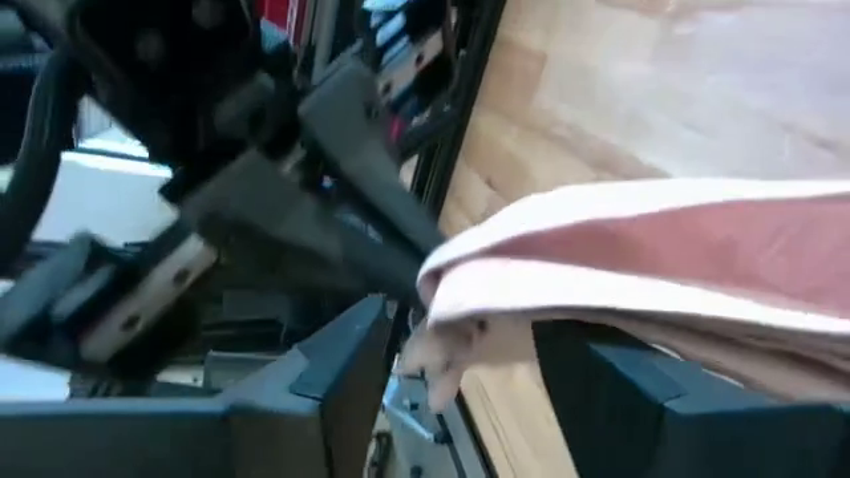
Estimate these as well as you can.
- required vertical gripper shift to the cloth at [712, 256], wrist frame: 22mm up
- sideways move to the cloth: 48mm to the right
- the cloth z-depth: 87mm
